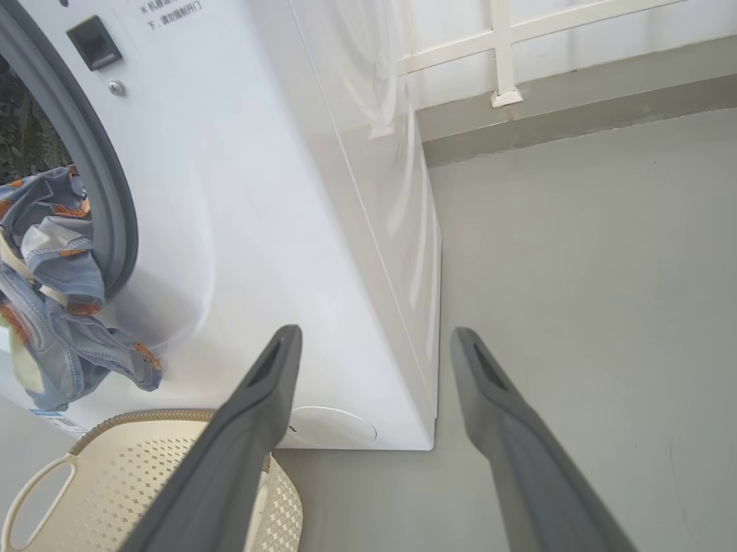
Of the surface at (361, 75) and the surface at (145, 48), the camera is farther from the surface at (361, 75).
Comparing the surface at (156, 35) with the surface at (488, 89), the object at greater depth is the surface at (488, 89).
From the camera's viewpoint, the farther of the surface at (318, 515) and the surface at (11, 432) is the surface at (11, 432).
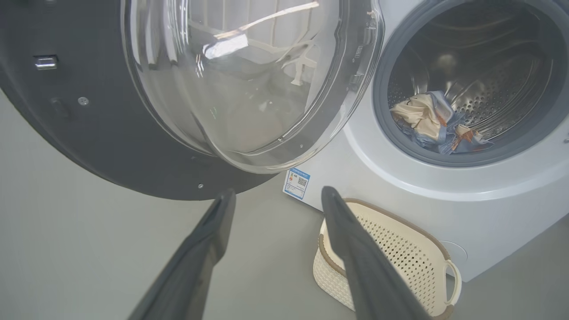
Of the surface at (510, 114) and the surface at (118, 50), the camera is farther from the surface at (510, 114).
Comparing the surface at (71, 243) with the surface at (367, 55), the object at greater depth is the surface at (71, 243).
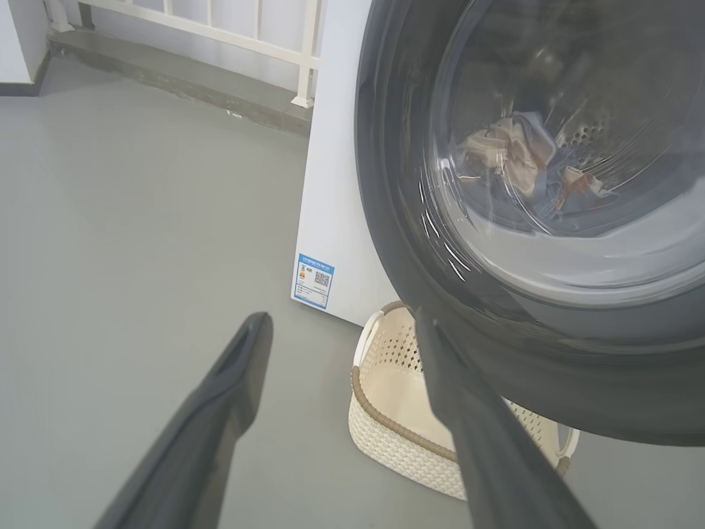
Of the surface at (501, 237) and the white railing near (214, 29), the camera is farther from the white railing near (214, 29).
Comparing the surface at (23, 108) with the surface at (621, 84), the object at greater depth is the surface at (23, 108).
